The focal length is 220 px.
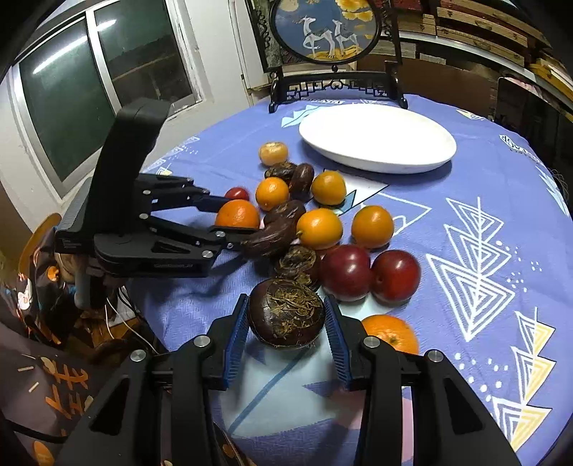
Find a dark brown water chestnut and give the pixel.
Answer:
(286, 312)

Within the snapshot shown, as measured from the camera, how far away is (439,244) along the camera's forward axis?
6.87 inches

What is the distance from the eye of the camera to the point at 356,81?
488 millimetres

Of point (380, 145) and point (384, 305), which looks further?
point (380, 145)

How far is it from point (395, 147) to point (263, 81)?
1.57 meters

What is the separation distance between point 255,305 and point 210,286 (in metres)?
0.09

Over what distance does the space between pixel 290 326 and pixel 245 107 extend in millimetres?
1690

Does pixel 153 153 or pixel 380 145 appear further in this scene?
pixel 153 153

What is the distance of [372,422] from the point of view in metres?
0.04

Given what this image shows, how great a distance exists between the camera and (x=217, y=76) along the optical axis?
110.6cm

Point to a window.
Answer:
[89, 82]

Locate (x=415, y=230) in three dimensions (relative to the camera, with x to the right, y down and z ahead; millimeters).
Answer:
(125, -13, 191)

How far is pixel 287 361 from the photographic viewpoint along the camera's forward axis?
0.13 meters

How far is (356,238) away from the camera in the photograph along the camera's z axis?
180 millimetres

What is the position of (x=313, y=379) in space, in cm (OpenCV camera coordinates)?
(1.6, 8.6, 12.1)

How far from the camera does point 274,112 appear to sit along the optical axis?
1.753 feet

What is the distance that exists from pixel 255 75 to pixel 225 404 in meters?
1.80

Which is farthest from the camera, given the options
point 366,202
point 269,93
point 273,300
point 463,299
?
point 269,93

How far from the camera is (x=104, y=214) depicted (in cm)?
9.9
